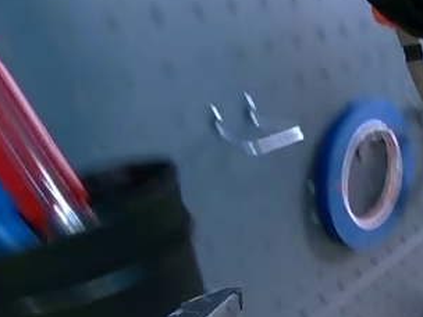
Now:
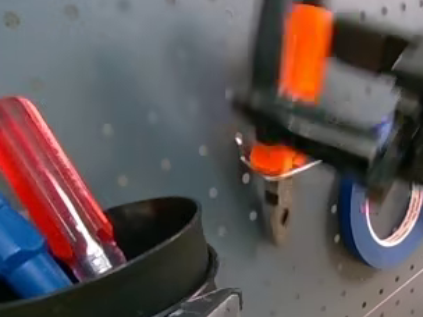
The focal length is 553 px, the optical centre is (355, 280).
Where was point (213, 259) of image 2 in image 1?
[189, 219]
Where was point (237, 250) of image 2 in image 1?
[214, 224]
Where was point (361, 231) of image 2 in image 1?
[338, 209]
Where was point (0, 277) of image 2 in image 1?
out of view
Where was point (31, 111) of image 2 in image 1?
out of view
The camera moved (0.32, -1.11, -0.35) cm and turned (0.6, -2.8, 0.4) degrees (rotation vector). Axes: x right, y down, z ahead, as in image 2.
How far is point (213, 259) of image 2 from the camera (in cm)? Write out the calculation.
In image 1: (189, 219)
Lens distortion: small
With the camera's turn undone = (189, 219) rotated by (-0.6, 2.8, -0.4) degrees = (218, 227)
Parallax in y = 227 - 259 = -32 px
Pixels from centre = 227 - 280 = -53 px
Depth = (focal length * move down - pixels from centre * move ahead) / parallax = (553 * (-1.11) - (-53) * (-0.35)) / (-32) = (-613.83 - 18.55) / (-32) = -632.38 / (-32) = 19.8 cm
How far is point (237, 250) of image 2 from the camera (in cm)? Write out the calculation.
In image 1: (214, 224)
Lens distortion: small
With the camera's turn undone = (214, 224) rotated by (-0.6, 2.8, -0.4) degrees = (242, 231)
Parallax in y = 231 - 250 = -19 px
Pixels from centre = 231 - 280 = -49 px
Depth = (focal length * move down - pixels from centre * move ahead) / parallax = (553 * (-1.11) - (-49) * (-0.35)) / (-19) = (-613.83 - 17.15) / (-19) = -630.98 / (-19) = 33.2 cm
